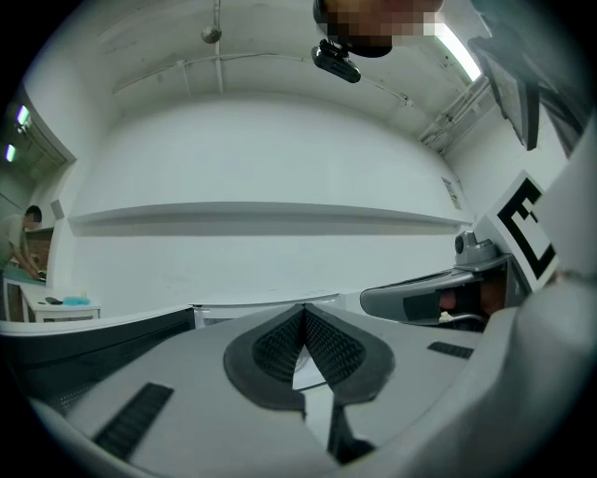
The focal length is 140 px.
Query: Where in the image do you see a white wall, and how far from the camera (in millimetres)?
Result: (262,158), 817 mm
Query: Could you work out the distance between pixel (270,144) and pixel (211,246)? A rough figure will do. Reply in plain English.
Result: The vector from pixel (270,144) to pixel (211,246) has a length of 787 mm.
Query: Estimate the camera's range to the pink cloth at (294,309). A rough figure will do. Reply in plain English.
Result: No pink cloth in view, so I can't say.
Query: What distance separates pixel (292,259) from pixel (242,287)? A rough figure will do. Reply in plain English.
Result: From pixel (292,259) to pixel (242,287) it is 335 mm.
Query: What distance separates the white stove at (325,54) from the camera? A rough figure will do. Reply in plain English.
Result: I can't spot any white stove.
